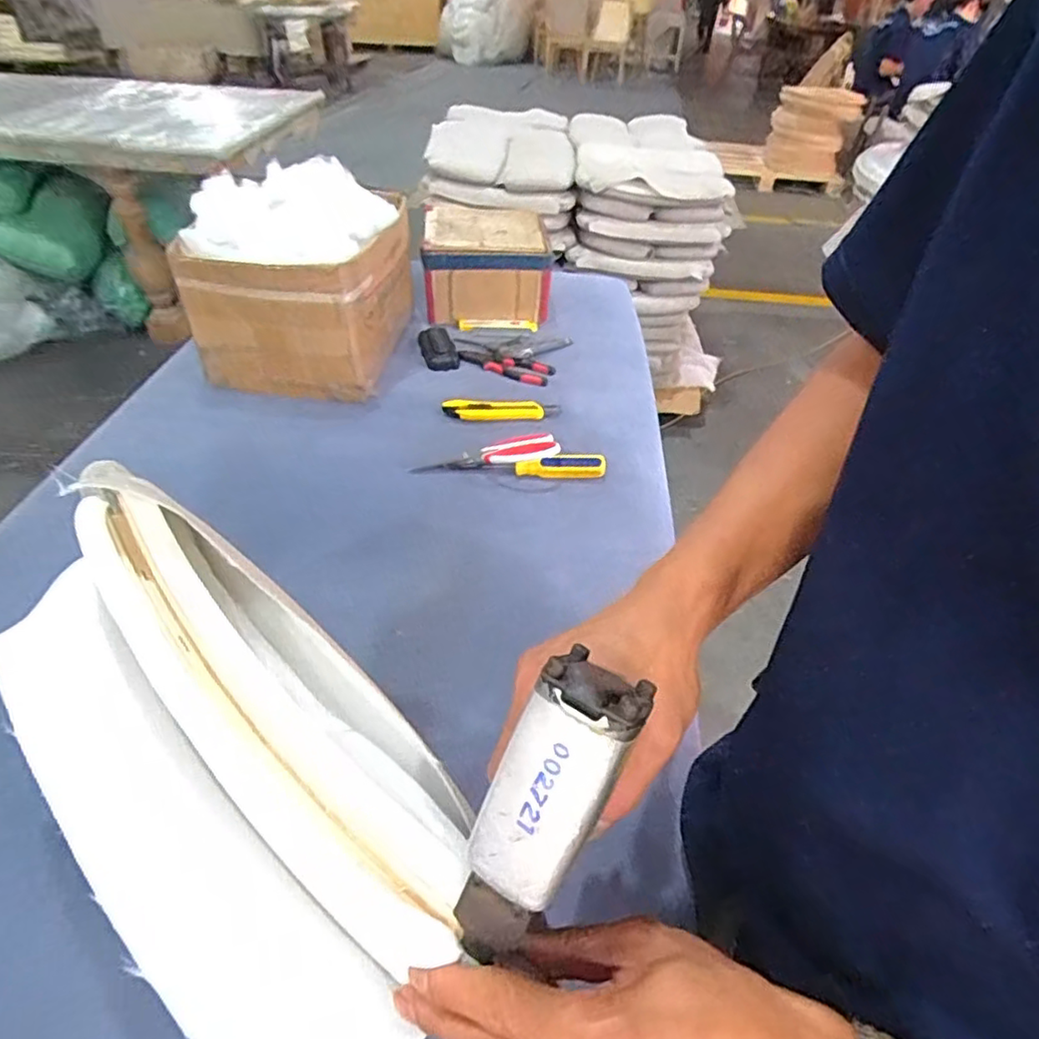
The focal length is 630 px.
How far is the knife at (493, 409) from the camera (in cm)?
89.5
